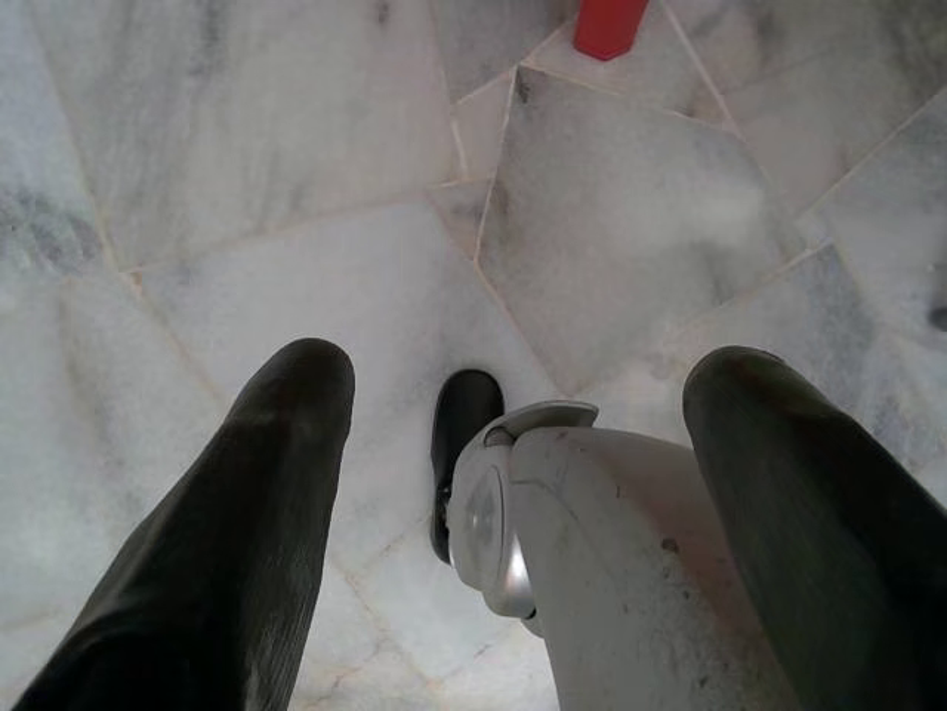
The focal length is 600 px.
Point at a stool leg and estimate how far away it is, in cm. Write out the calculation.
Position in the image: (610, 22)
Endpoints: (574, 31), (638, 31)
Size in pixels = 638 - 574 = 64 px
True size ≈ 6.2 cm
Distance from the camera = focal length × true size / size in pixels = 600 × 6.2 / 64 = 58.1 cm
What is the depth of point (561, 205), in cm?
62.8
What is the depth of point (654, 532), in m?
0.130
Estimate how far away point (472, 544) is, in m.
0.302
